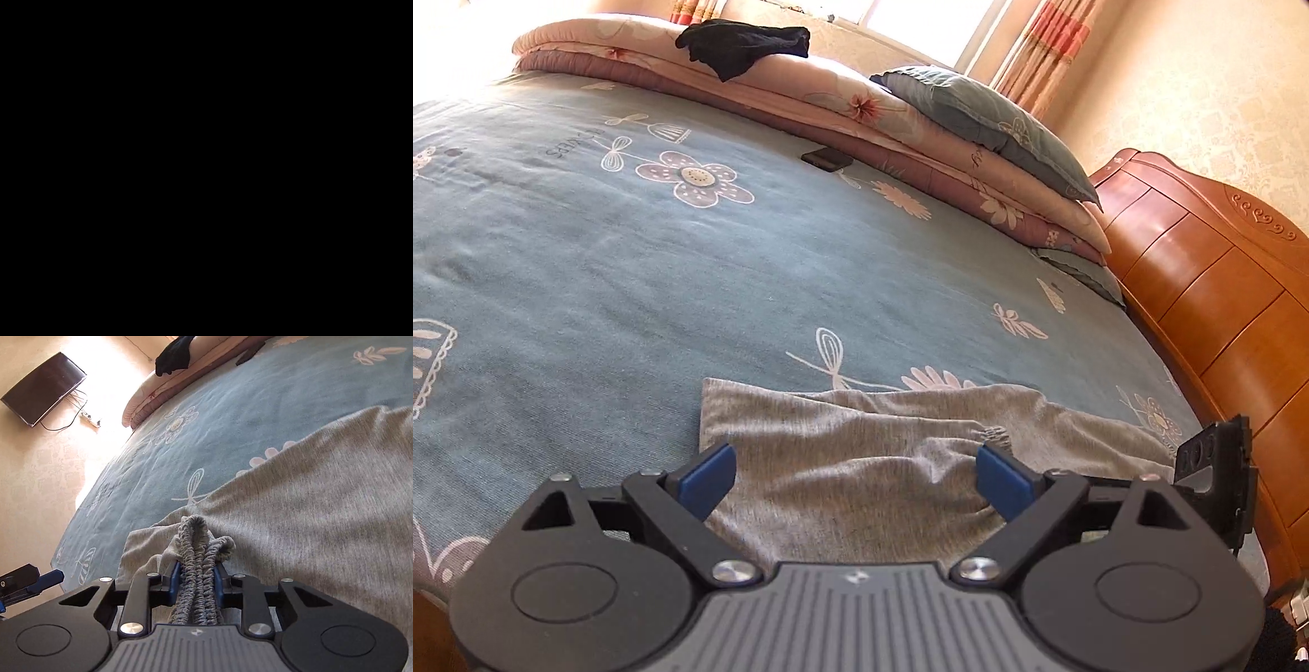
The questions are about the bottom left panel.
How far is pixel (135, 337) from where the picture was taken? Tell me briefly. Its depth is about 1.94 m.
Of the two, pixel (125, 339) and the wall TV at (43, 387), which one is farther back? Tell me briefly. Pixel (125, 339) is the more distant one.
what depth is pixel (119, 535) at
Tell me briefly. Around 0.41 m.
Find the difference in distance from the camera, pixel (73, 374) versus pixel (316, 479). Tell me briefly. Pixel (73, 374) is farther by 1.21 m.
